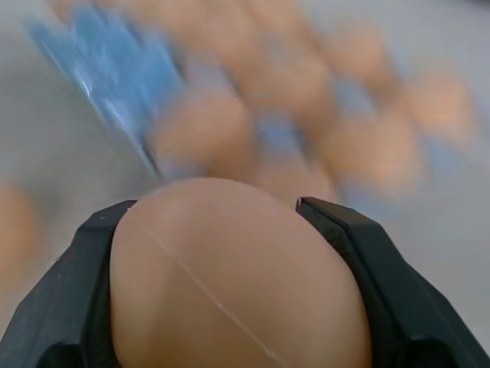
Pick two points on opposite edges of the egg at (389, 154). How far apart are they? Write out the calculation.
Actual size ≈ 3.9 cm
Endpoints: (331, 133), (425, 168)
Size in the image = √((425 − 331)² + (168 − 133)²) = 100 px
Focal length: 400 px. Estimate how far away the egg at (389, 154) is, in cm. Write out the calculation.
Distance = focal length × actual size / size in the image = 400 × 3.9 / 100 = 15.6 cm
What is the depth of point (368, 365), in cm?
6.0
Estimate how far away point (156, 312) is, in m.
0.060
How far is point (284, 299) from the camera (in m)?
0.059
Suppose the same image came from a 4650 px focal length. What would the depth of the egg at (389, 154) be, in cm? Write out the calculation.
Distance = focal length × actual size / size in the image = 4650 × 3.9 / 100 = 181.3 cm
